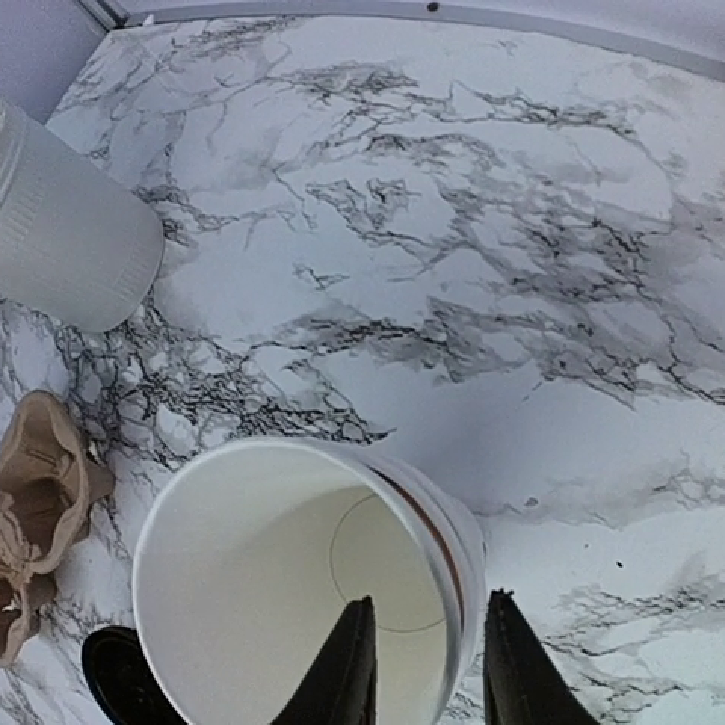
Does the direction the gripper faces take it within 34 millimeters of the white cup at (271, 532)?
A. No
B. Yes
A

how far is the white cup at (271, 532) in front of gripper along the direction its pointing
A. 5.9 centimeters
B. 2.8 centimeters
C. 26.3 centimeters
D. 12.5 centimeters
A

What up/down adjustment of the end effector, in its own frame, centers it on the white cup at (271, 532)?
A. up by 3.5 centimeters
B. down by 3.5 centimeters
B

